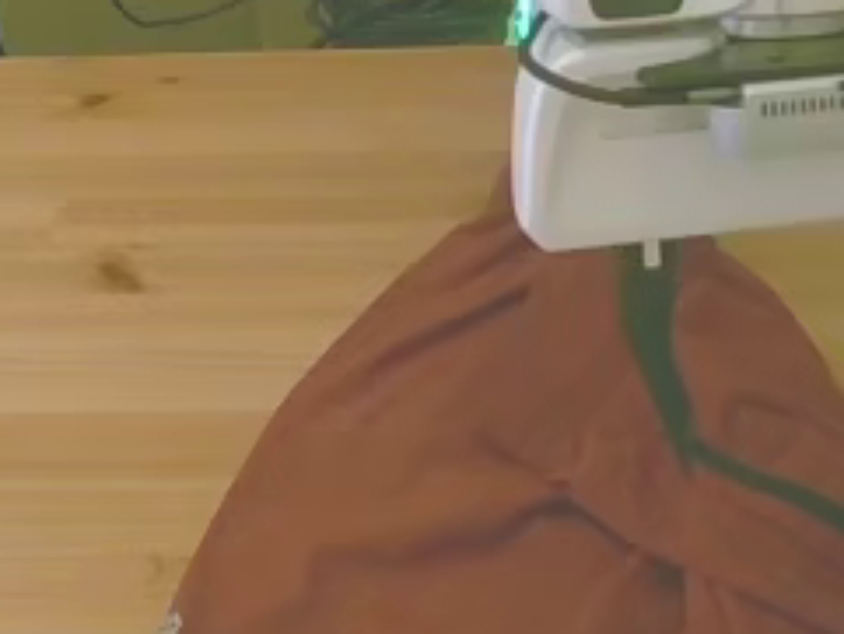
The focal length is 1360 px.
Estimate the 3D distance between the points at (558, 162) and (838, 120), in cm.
9.8
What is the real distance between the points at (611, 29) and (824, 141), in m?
0.09
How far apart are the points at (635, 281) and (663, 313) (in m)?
0.02
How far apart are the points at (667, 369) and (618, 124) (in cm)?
9.7
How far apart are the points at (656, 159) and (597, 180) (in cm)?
2.2
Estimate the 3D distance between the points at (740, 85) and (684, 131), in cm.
2.5
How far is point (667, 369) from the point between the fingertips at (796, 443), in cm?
6.6
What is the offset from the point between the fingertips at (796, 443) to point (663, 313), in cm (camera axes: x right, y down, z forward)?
-5.6, -5.3, -2.8
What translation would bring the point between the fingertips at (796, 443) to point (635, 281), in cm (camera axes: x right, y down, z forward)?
-6.7, -6.5, -3.2
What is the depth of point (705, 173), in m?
0.47
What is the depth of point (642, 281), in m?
0.49
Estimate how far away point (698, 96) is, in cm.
46.7
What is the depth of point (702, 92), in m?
0.47
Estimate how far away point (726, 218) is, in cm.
47.7
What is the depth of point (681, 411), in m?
0.50
